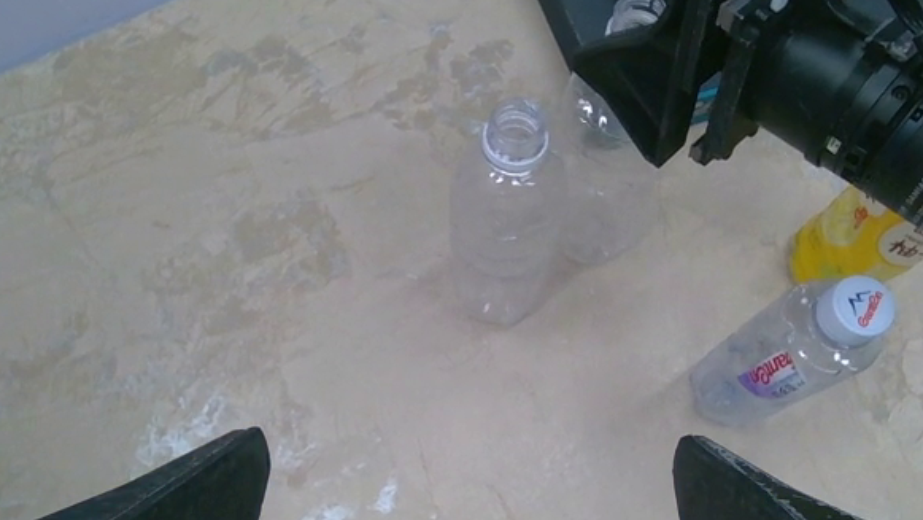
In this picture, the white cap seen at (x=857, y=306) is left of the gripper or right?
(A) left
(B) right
(B) right
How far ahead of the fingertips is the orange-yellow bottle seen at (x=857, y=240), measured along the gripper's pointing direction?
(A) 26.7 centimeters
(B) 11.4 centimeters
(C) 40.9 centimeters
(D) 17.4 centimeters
(A) 26.7 centimeters
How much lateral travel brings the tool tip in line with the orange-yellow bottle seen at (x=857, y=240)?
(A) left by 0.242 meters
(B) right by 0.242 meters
(B) right by 0.242 meters
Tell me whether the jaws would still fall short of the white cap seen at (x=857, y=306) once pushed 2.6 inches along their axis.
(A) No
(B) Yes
(B) Yes
